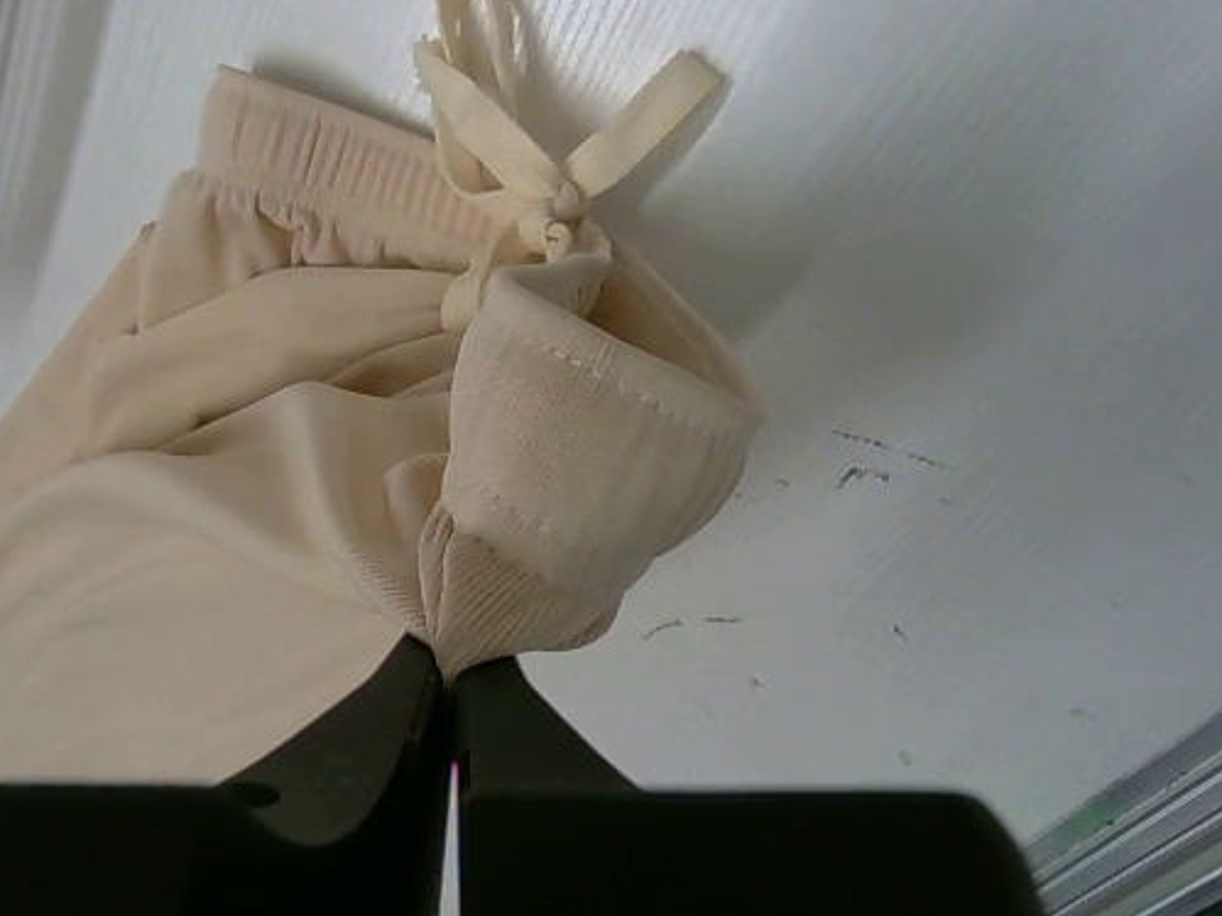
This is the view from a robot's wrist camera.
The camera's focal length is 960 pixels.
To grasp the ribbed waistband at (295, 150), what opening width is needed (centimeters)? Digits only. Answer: 3.2
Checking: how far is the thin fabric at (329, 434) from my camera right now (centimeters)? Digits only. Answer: 26.1
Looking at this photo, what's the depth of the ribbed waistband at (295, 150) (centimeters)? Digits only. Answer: 29.0
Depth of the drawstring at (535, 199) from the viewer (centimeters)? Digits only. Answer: 26.3
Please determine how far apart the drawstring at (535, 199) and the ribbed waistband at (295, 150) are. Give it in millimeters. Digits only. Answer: 80
